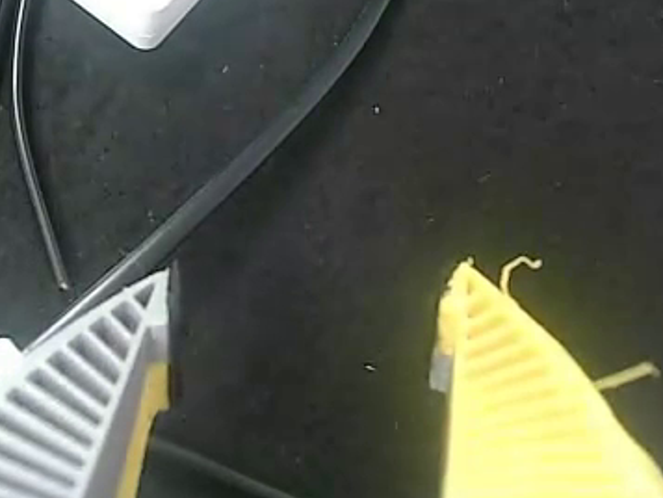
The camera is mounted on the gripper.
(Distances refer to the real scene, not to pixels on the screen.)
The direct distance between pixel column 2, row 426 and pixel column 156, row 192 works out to 86 millimetres.
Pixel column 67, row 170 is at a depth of 166 millimetres.
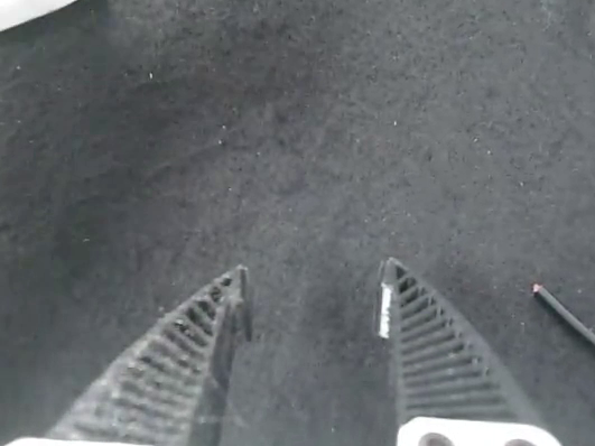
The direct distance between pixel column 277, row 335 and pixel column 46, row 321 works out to 70 millimetres.
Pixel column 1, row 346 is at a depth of 154 millimetres.
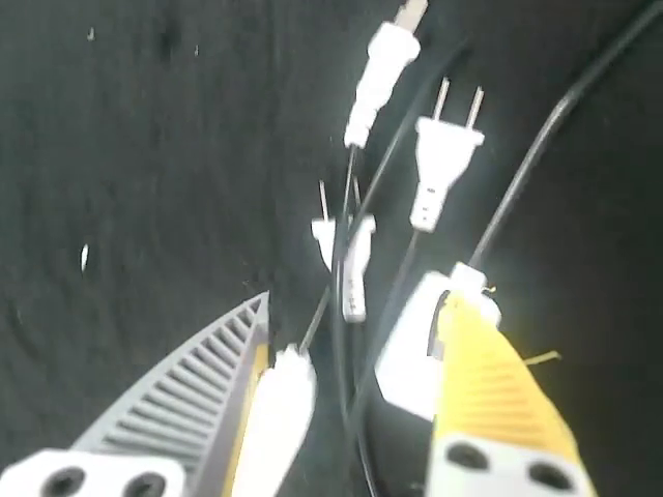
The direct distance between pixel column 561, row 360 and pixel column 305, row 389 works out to 97 millimetres.
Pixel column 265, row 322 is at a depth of 118 millimetres.
